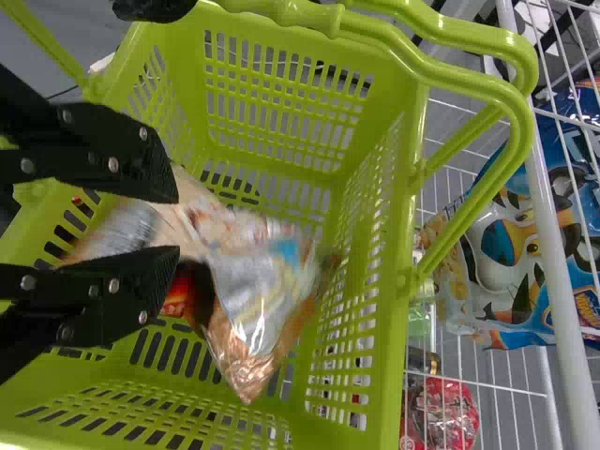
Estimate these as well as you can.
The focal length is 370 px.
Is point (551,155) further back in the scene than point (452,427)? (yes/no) no
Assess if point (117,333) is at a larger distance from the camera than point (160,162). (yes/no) no
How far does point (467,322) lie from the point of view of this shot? ~0.453 m
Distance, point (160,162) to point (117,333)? ~0.070 m
